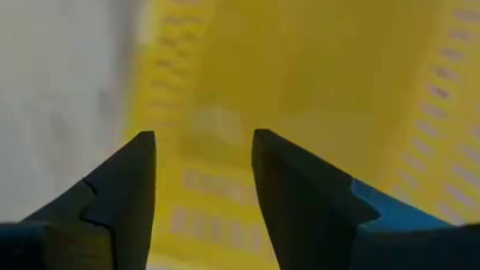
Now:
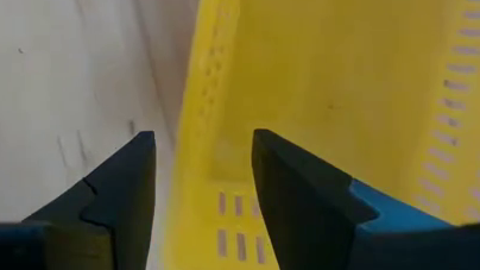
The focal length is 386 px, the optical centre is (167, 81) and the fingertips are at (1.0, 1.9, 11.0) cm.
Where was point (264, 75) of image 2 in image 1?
[238, 51]
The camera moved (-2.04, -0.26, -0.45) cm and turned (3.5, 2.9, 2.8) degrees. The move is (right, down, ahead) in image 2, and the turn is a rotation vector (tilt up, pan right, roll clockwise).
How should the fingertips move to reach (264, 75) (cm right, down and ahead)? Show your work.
Same point in image 1: (238, 51)
Lens distortion: small
Without the rotation = (238, 51) rotated by (-3.5, -2.9, -2.8) degrees = (217, 72)
Parallax in x = 217 − 264 = -47 px
Pixels from centre = 217 − 167 = 50 px
Depth = (focal length × move right − pixels from centre × move ahead) / parallax = (386 × (-2.04) − 50 × (-0.45)) / (-47) = (-787.44 − (-22.5)) / (-47) = -764.94 / (-47) = 16.3 cm
Right of the camera = (x − centre x) × depth / focal length = (264 − 167) × 16.3 / 386 = 4.1 cm
Down from the camera = (y − centre y) × depth / focal length = (75 − 81) × 16.3 / 386 = -0.3 cm
Offset = (right, down, depth) − fingertips = (4.1, -0.3, 16.3) − (1.0, 1.9, 11.0) = (3.1, -2.2, 5.3) cm
Would the fingertips close on that exact spot? no
